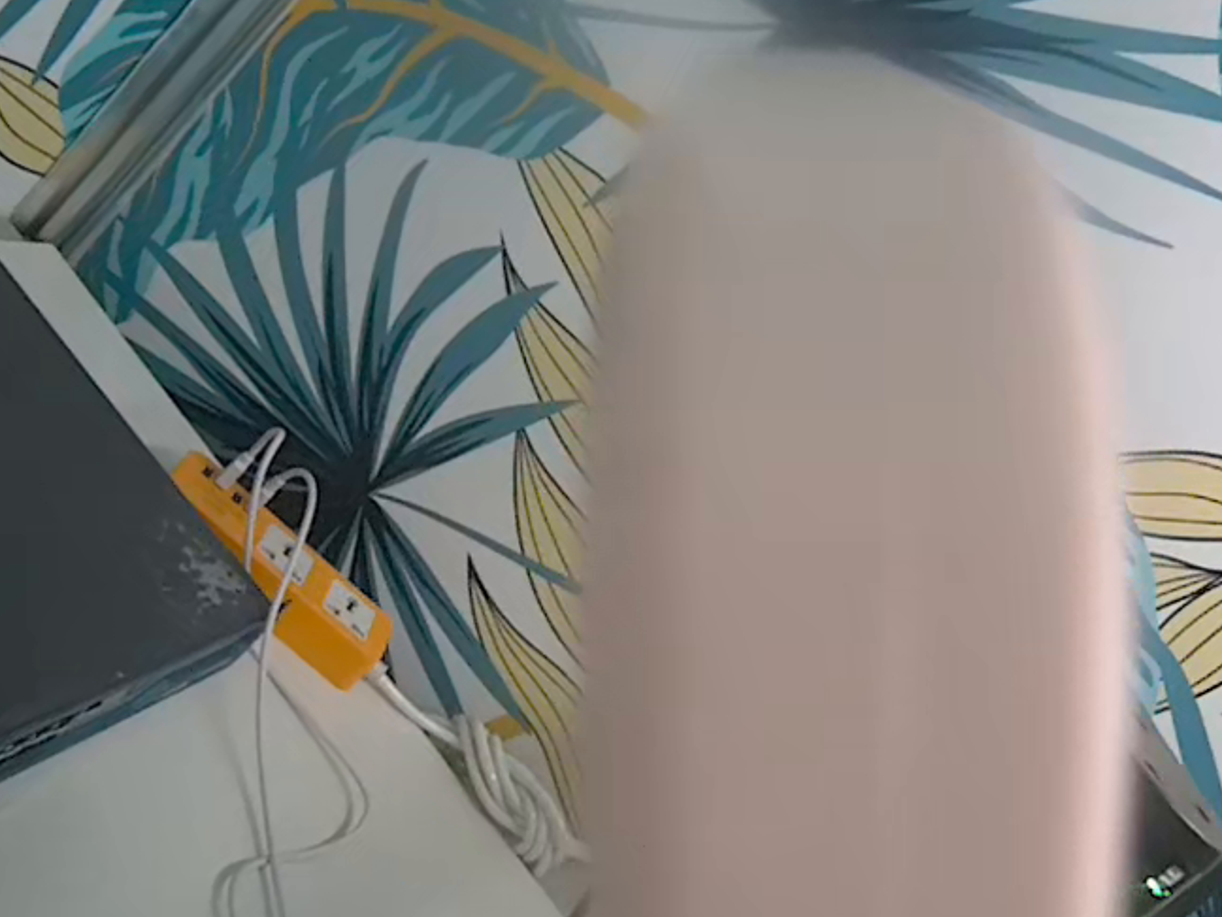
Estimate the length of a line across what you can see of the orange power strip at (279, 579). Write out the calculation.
Real span ≈ 14.6 cm
Endpoints: (187, 496), (378, 667)
Span in the image = √((378 - 187)² + (667 - 496)²) = 256 px
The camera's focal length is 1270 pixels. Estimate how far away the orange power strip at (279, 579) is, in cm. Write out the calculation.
Depth = focal length × real span / span in the image = 1270 × 14.6 / 256 = 72.4 cm
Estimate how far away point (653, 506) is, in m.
0.064
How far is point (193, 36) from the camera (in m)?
0.830
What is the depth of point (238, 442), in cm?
88.9
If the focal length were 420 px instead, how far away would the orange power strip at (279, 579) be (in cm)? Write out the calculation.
Depth = focal length × real span / span in the image = 420 × 14.6 / 256 = 24.0 cm
